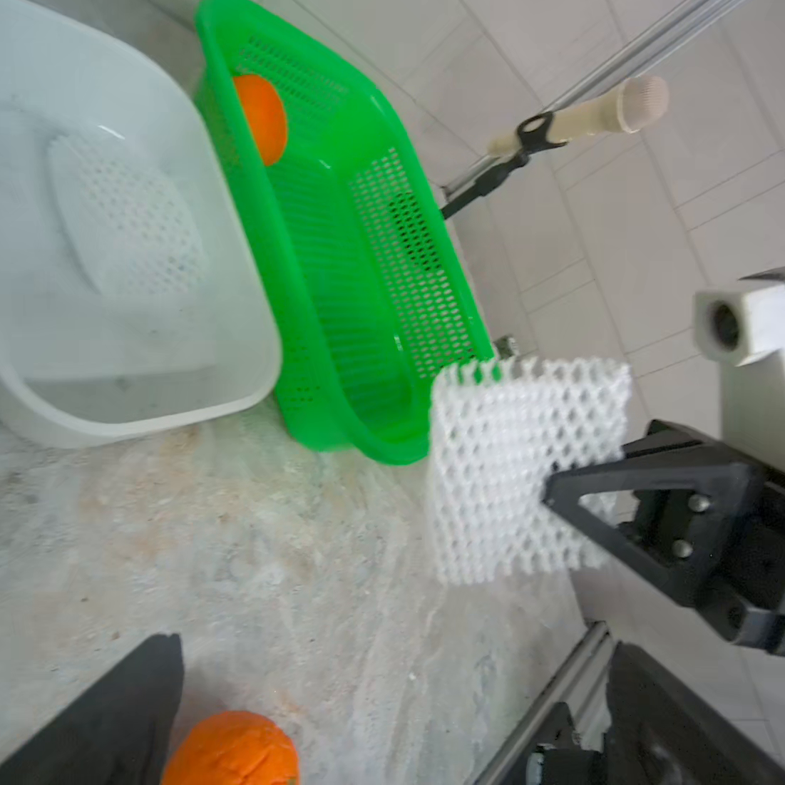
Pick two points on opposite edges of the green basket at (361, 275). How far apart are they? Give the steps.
Physical span ≈ 37.2 cm
Edges: (288, 24), (408, 463)
Apparent span = √((408 - 288)² + (463 - 24)²) = 455 px
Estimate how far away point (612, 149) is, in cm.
71.3
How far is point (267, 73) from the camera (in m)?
0.44
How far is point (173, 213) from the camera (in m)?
0.36
